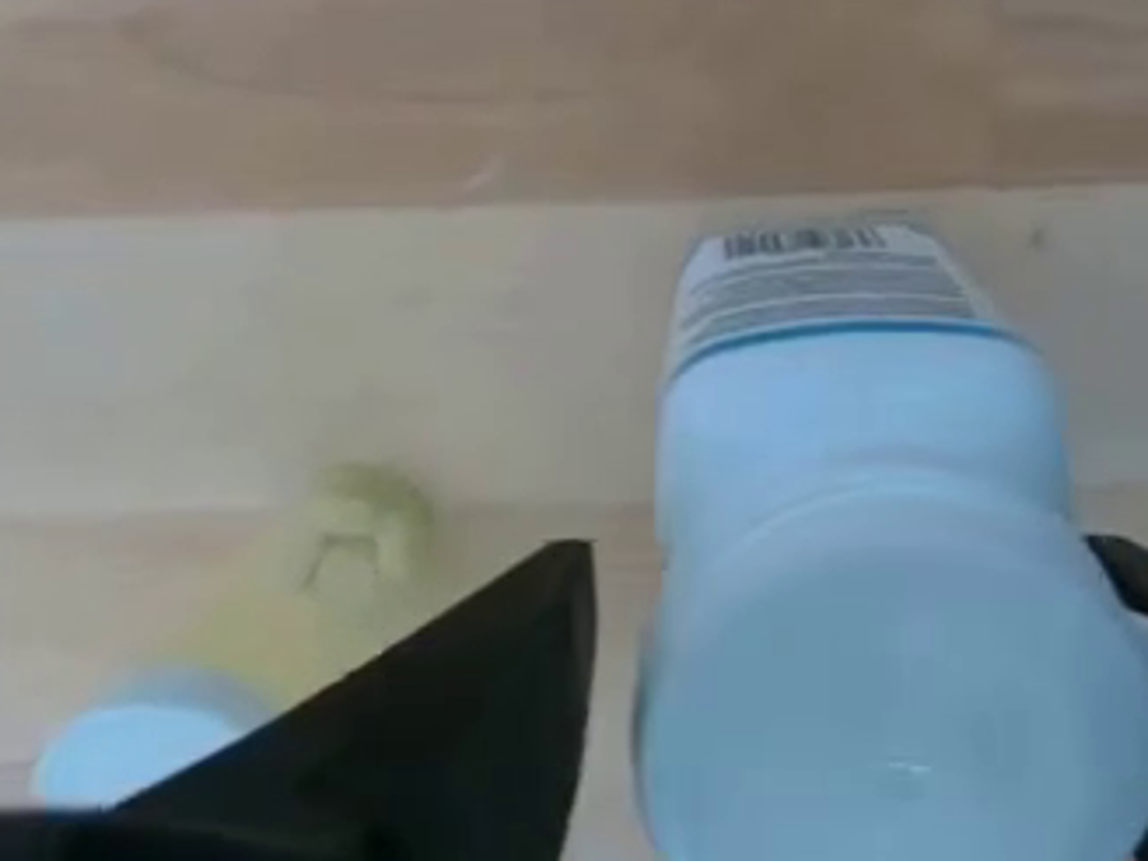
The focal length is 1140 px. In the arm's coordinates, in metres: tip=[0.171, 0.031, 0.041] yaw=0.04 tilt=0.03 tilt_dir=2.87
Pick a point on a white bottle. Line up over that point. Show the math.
White bottle: pixel (866, 600)
Going straight down, the gripper lands at: (841, 587)
Gap right in the image ≈ 0.000 m
Gap up in the image ≈ 0.018 m
Image right, in the arm's axes = (cos(yaw), sin(yaw)) = (cos(0.04), sin(0.04)) = (0.999, 0.040)
Image up, in the arm's axes = (-sin(yaw), cos(yaw)) = (-0.040, 0.999)
Move = gap right · image right + gap up · image up = 0.000 · (0.999, 0.040) + 0.018 · (-0.040, 0.999) = (-0.001, 0.018) m
Goal = tip + move = (0.171, 0.031) + (-0.001, 0.018) = (0.170, 0.049) m
Length of the move = √((-0.001)² + 0.018²) = 0.018 m
Lined up already (within 0.02 m)? 0.018 < 0.02, so yes
